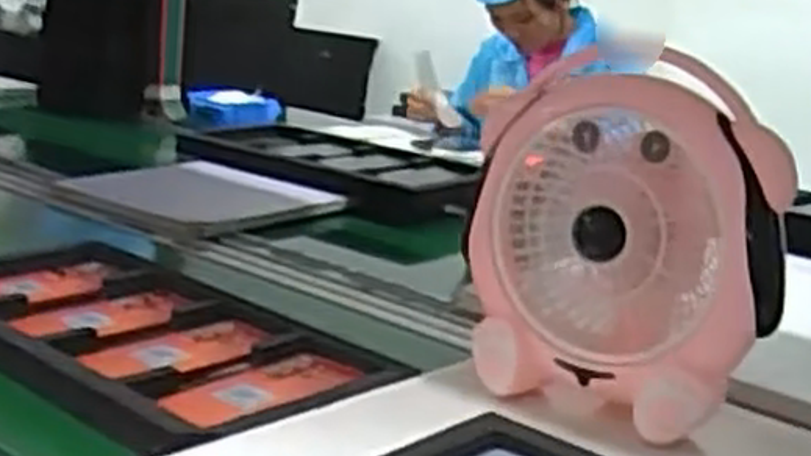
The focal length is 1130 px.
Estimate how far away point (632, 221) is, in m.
0.820
